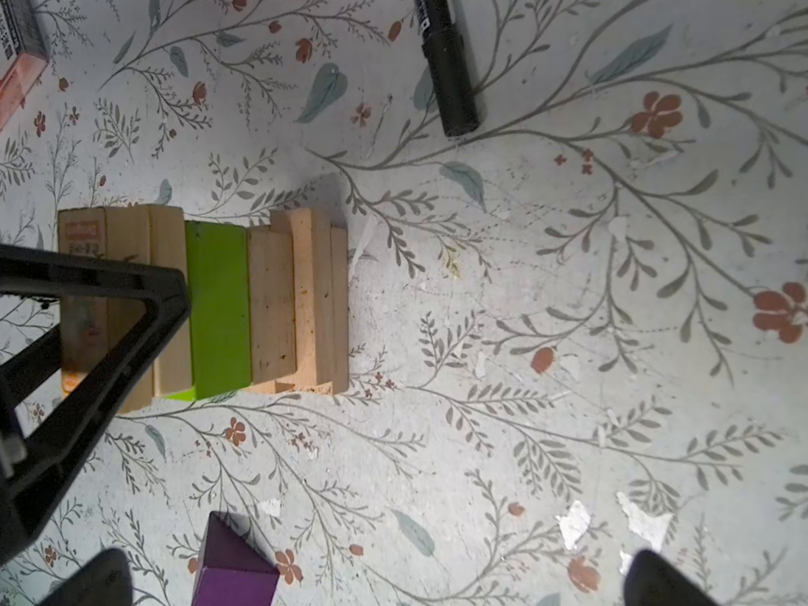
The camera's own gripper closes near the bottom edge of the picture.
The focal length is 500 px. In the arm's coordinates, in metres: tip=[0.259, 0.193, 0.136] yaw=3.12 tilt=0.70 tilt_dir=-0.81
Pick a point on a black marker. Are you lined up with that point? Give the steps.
Black marker: at (440, 36)
Spot straight below the gripper: (529, 426)
Error right in the image ≈ -0.030 m
Error up in the image ≈ 0.150 m
Image right, in the arm's axes = (cos(yaw), sin(yaw)) = (cos(3.12), sin(3.12)) = (-1.000, 0.022)
Image up, in the arm's axes = (-sin(yaw), cos(yaw)) = (-0.022, -1.000)
Move = error right * image right + error up * image up = -0.030 * (-1.000, 0.022) + 0.150 * (-0.022, -1.000) = (0.027, -0.151) m
Goal = tip + move = (0.259, 0.193) + (0.027, -0.151) = (0.286, 0.042) m
Distance to move = sqrt(0.027^2 + (-0.151)^2) = 0.153 m
Lined up (within 0.02 m)? 0.153 >= 0.02, so no
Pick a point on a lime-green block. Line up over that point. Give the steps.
Lime-green block: at (220, 328)
Spot straight below the gripper: (529, 426)
Error right in the image ≈ -0.095 m
Error up in the image ≈ 0.040 m
Image right, in the arm's axes = (cos(yaw), sin(yaw)) = (cos(3.12), sin(3.12)) = (-1.000, 0.022)
Image up, in the arm's axes = (-sin(yaw), cos(yaw)) = (-0.022, -1.000)
Move = error right * image right + error up * image up = -0.095 * (-1.000, 0.022) + 0.040 * (-0.022, -1.000) = (0.094, -0.042) m
Goal = tip + move = (0.259, 0.193) + (0.094, -0.042) = (0.353, 0.151) m
Distance to move = sqrt(0.094^2 + (-0.042)^2) = 0.103 m
Lined up before moving (within 0.02 m)? 0.103 >= 0.02, so no
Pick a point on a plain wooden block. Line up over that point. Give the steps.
Plain wooden block: at (303, 223)
Spot straight below the gripper: (529, 426)
Error right in the image ≈ -0.092 m
Error up in the image ≈ 0.081 m
Image right, in the arm's axes = (cos(yaw), sin(yaw)) = (cos(3.12), sin(3.12)) = (-1.000, 0.022)
Image up, in the arm's axes = (-sin(yaw), cos(yaw)) = (-0.022, -1.000)
Move = error right * image right + error up * image up = -0.092 * (-1.000, 0.022) + 0.081 * (-0.022, -1.000) = (0.090, -0.083) m
Goal = tip + move = (0.259, 0.193) + (0.090, -0.083) = (0.349, 0.110) m
Distance to move = sqrt(0.090^2 + (-0.083)^2) = 0.122 m
Lined up before moving (within 0.02 m)? 0.122 >= 0.02, so no
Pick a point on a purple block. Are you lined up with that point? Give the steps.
Purple block: at (235, 585)
Spot straight below the gripper: (529, 426)
Error right in the image ≈ -0.152 m
Error up in the image ≈ -0.094 m
Image right, in the arm's axes = (cos(yaw), sin(yaw)) = (cos(3.12), sin(3.12)) = (-1.000, 0.022)
Image up, in the arm's axes = (-sin(yaw), cos(yaw)) = (-0.022, -1.000)
Move = error right * image right + error up * image up = -0.152 * (-1.000, 0.022) + (-0.094) * (-0.022, -1.000) = (0.154, 0.091) m
Goal = tip + move = (0.259, 0.193) + (0.154, 0.091) = (0.413, 0.284) m
Distance to move = sqrt(0.154^2 + 0.091^2) = 0.179 m
Lined up (within 0.02 m)? 0.179 >= 0.02, so no
